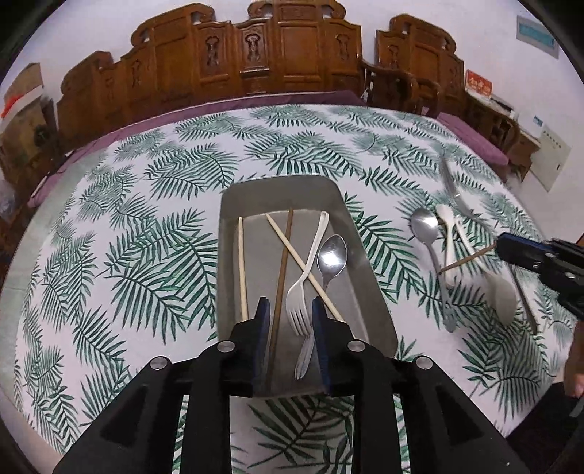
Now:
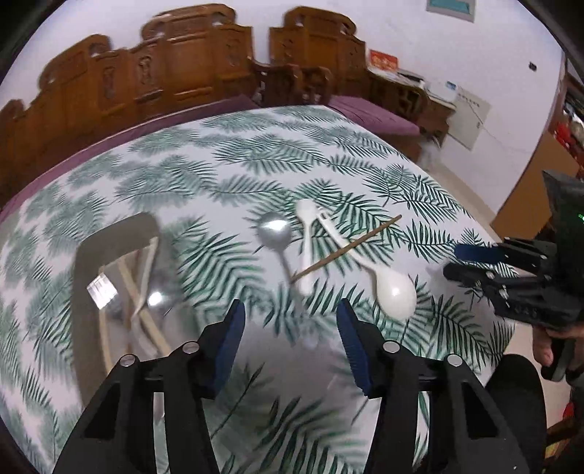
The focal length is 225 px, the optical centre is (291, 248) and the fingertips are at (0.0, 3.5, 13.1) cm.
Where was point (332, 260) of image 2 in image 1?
[465, 262]
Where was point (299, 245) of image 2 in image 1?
[442, 243]
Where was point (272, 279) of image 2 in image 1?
[424, 267]
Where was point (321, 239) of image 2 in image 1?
[456, 243]
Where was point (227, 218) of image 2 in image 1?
[380, 203]
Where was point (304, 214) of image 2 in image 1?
[447, 218]
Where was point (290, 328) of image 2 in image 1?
[437, 312]
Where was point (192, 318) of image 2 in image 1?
[358, 287]
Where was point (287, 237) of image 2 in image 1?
[435, 234]
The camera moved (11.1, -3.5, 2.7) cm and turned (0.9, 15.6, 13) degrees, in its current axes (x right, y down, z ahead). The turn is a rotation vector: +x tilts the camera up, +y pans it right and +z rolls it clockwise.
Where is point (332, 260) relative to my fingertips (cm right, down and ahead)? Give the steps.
Same point in image 1: (465, 262)
Lens distortion: too large to triangulate
Depth ≈ 25.8 cm
Right of the camera = (x - centre x) · depth / focal length = (332 - 291) · 25.8 / 225 = 4.7 cm
Down from the camera = (y - centre y) · depth / focal length = (260 - 248) · 25.8 / 225 = 1.4 cm
Offset = (right, down, depth) - fingertips = (4.7, 1.4, 25.8) - (0.0, 3.5, 13.1) = (4.7, -2.1, 12.7) cm
Between the fingers? no
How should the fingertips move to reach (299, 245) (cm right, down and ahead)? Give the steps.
Same point in image 1: (442, 243)
Lens distortion: too large to triangulate
Depth ≈ 27.1 cm
Right of the camera = (x - centre x) · depth / focal length = (299 - 291) · 27.1 / 225 = 1.0 cm
Down from the camera = (y - centre y) · depth / focal length = (245 - 248) · 27.1 / 225 = -0.4 cm
Offset = (right, down, depth) - fingertips = (1.0, -0.4, 27.1) - (0.0, 3.5, 13.1) = (1.0, -3.9, 14.0) cm
Between the fingers? no
